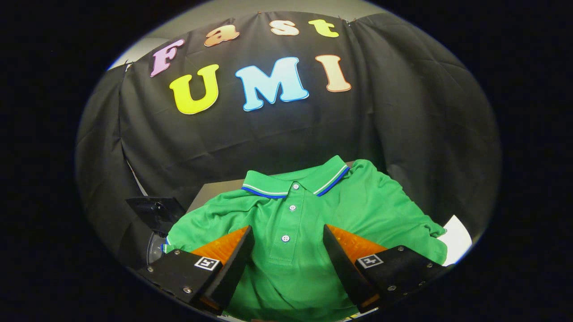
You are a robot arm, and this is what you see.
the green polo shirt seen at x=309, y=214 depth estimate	19.1 centimetres
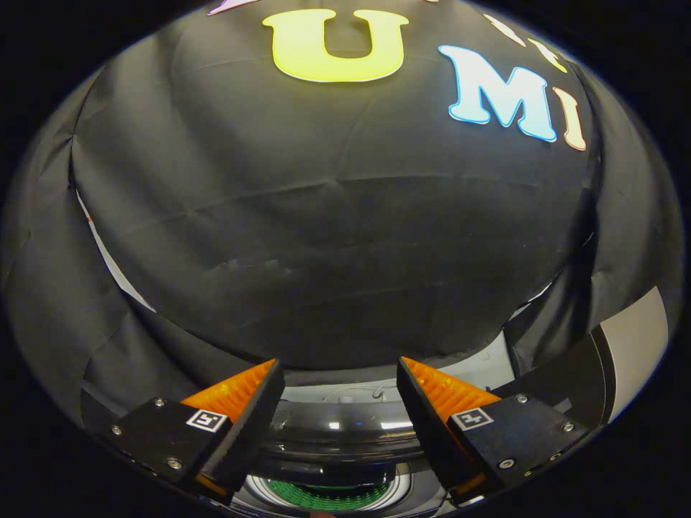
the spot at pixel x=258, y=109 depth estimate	35.2 centimetres
